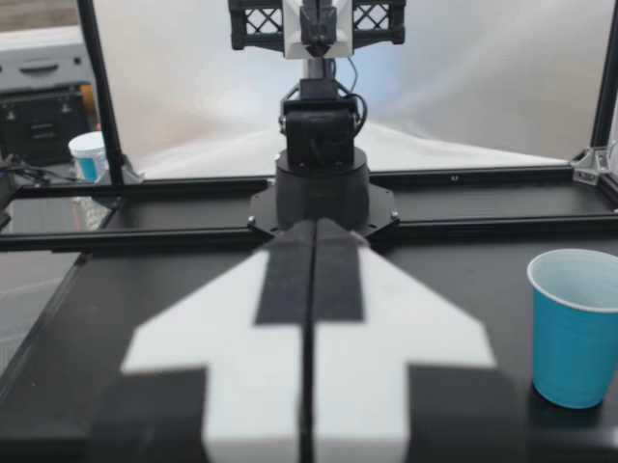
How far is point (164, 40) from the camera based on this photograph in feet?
2.93

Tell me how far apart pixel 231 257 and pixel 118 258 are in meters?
0.14

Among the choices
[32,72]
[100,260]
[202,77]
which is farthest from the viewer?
[32,72]

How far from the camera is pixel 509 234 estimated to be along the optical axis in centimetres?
81.0

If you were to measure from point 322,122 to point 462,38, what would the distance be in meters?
0.35

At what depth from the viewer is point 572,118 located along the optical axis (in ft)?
3.17

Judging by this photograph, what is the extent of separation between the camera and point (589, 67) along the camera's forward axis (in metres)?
0.93

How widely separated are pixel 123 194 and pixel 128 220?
89 mm

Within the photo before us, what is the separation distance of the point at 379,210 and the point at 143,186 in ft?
1.21

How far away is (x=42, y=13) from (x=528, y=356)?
3.30m

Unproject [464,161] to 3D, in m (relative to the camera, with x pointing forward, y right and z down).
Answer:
(1.013, 0.261, -0.131)

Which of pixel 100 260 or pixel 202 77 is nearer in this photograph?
pixel 100 260

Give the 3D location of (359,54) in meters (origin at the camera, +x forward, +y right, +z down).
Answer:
(0.959, 0.084, -0.291)

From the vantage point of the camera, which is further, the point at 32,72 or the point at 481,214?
the point at 32,72

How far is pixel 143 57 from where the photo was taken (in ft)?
2.95

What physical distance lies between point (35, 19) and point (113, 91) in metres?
2.70

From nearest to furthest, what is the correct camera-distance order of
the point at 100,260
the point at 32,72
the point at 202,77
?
the point at 100,260
the point at 202,77
the point at 32,72

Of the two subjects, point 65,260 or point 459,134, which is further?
point 459,134

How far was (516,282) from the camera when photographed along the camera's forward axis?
0.71m

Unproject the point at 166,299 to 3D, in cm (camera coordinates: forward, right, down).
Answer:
(69.4, -15.7, 6.6)

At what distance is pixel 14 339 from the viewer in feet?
2.09

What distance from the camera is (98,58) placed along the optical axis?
876 millimetres

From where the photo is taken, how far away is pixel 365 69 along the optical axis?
972 mm
